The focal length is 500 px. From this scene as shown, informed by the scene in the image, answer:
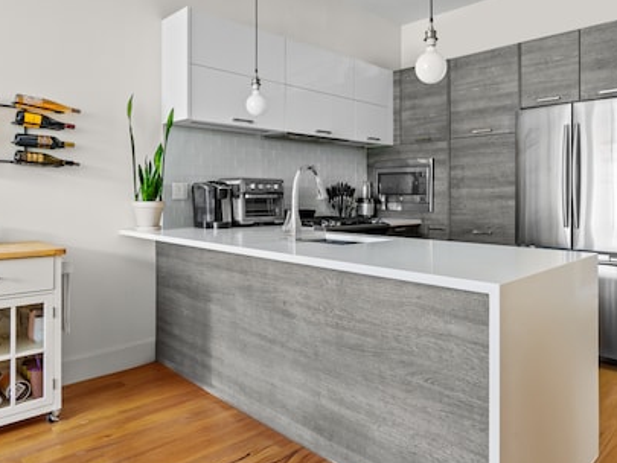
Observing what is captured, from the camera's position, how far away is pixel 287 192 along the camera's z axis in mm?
4320

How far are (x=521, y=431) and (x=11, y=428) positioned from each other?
2294 millimetres

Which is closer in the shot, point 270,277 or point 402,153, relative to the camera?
point 270,277

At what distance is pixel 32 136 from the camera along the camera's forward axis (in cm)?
281

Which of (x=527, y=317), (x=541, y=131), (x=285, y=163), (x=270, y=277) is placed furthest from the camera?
(x=285, y=163)

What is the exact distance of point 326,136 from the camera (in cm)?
407

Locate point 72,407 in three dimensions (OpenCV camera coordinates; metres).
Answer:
(-1.24, 0.92, 2.76)

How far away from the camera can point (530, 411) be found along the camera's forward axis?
1643mm

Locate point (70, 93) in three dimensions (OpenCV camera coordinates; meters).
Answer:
(-1.41, -0.83, 2.98)

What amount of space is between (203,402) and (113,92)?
1953mm

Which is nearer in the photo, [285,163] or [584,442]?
[584,442]

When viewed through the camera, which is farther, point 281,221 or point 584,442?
point 281,221

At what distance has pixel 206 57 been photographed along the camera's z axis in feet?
10.6

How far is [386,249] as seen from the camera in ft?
7.53

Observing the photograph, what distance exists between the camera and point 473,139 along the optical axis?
13.2 ft

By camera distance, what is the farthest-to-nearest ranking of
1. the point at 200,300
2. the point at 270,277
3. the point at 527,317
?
the point at 200,300 > the point at 270,277 > the point at 527,317

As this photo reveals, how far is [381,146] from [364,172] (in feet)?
1.06

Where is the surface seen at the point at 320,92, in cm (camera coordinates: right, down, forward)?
(10, -113, 399)

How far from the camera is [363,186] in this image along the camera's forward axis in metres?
4.89

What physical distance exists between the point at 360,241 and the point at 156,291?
4.97ft

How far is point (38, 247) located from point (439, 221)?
3.04 m

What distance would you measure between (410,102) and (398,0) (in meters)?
0.97

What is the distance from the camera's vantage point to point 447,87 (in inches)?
164
